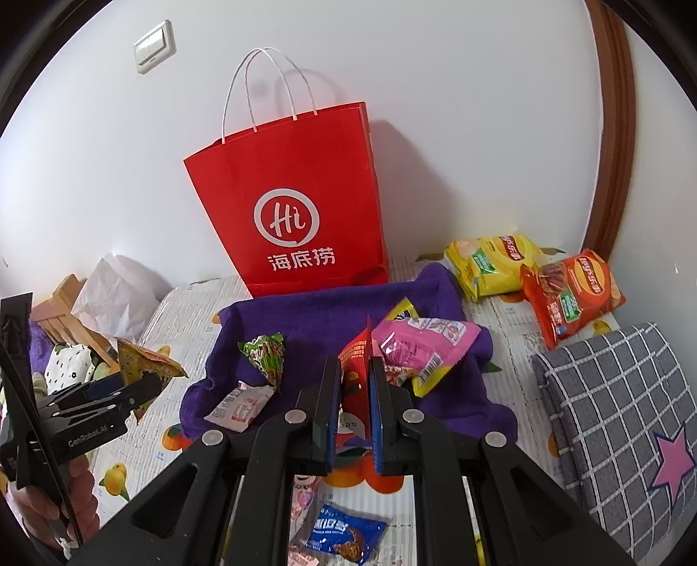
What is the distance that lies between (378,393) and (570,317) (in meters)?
0.336

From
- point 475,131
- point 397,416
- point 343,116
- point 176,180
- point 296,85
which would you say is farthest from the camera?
point 176,180

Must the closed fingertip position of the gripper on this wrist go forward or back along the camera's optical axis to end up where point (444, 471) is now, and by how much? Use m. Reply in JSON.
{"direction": "back", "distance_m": 0.075}

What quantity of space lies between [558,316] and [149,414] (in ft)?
2.017

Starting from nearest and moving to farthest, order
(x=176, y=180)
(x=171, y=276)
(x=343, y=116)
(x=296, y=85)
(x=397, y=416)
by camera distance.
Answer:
1. (x=397, y=416)
2. (x=343, y=116)
3. (x=296, y=85)
4. (x=176, y=180)
5. (x=171, y=276)

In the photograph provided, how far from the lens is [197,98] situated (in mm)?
291

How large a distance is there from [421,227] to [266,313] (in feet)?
0.980

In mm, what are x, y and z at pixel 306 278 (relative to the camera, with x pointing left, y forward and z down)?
(69, 387, -26)

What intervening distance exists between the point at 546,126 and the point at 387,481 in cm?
56.1

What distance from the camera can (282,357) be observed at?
330mm

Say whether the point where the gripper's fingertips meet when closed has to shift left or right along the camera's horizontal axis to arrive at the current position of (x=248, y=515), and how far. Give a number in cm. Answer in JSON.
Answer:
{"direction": "left", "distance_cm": 2.4}

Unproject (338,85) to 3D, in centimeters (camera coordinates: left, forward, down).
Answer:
(2.2, 29.7, -30.4)

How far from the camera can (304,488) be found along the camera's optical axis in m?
0.203

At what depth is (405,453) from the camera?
6.7 centimetres

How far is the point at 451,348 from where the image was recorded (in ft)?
0.894

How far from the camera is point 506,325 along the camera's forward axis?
33.0cm

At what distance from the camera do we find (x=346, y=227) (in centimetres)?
32.7

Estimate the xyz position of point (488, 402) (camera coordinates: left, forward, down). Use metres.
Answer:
(-0.132, 0.224, 0.103)

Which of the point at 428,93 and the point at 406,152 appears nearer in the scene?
the point at 428,93

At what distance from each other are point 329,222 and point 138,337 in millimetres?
549

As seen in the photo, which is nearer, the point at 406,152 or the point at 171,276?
the point at 406,152

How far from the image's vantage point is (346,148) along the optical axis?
256 millimetres

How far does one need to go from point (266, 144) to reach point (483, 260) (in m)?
0.325

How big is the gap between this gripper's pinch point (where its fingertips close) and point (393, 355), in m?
0.175

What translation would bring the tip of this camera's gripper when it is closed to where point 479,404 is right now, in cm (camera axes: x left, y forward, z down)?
(-12.1, 9.7, 6.8)

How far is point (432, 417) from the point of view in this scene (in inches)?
3.00

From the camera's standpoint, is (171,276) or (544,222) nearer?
(544,222)
